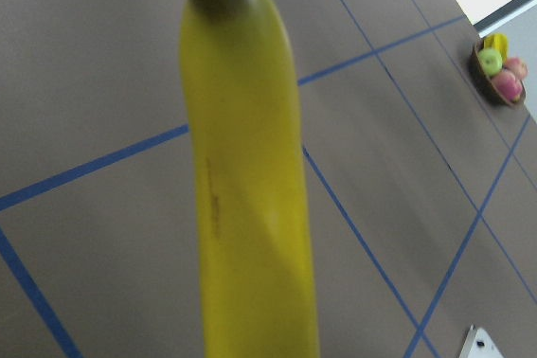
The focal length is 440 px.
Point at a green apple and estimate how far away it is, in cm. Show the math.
Location: (490, 57)
Edges: (485, 48), (497, 73)
Span in the image = sqrt((497 - 485)^2 + (73 - 48)^2) = 28 px
Actual span: about 7.6 cm
Depth = focal length * actual span / span in the image = 440 * 7.6 / 28 = 119.4 cm
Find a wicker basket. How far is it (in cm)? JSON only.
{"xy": [481, 79], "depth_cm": 121.8}
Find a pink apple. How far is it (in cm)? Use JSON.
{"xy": [506, 82], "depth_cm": 122.4}
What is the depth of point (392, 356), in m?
0.56
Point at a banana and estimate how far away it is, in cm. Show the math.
Location: (258, 294)
Edges: (195, 182), (303, 173)
Span in the image = sqrt((303 - 195)^2 + (182 - 173)^2) = 108 px
Actual span: about 3.1 cm
Depth = focal length * actual span / span in the image = 440 * 3.1 / 108 = 12.6 cm
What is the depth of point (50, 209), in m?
0.38
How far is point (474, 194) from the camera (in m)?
0.91
